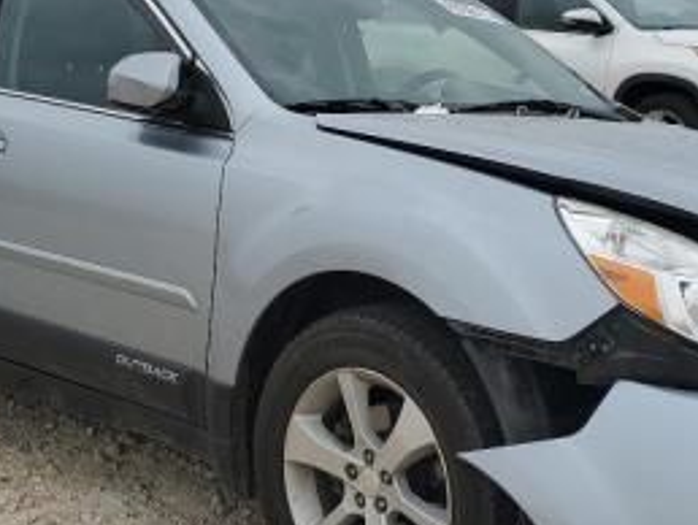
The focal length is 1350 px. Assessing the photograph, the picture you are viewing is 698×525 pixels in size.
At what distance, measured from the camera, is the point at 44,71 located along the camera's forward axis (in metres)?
3.82

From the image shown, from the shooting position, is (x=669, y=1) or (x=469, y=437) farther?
(x=669, y=1)

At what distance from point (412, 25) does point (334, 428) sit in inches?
56.7

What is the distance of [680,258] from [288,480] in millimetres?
1053

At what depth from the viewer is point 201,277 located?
10.6 feet

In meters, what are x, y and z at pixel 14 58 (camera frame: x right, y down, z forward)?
(-0.96, -0.59, 3.92)

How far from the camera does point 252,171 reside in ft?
10.3

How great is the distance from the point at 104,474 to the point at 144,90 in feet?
4.72

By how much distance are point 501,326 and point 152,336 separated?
42.6 inches

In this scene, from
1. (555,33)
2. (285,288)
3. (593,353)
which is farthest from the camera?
(555,33)

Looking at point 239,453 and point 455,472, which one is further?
point 239,453

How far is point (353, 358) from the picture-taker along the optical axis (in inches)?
113

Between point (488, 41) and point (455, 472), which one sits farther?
point (488, 41)

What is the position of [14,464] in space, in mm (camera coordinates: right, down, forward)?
(-1030, 619, 4264)

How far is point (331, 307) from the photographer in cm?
305

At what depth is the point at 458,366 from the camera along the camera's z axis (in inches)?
107

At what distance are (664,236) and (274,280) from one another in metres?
0.90

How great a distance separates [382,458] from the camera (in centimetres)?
287

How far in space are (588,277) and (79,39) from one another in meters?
1.82

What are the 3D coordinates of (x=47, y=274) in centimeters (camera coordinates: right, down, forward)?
(-80, 3, 363)

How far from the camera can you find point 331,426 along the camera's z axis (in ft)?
10.0

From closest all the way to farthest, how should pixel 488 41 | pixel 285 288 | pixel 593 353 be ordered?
pixel 593 353 → pixel 285 288 → pixel 488 41

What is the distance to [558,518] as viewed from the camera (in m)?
2.50
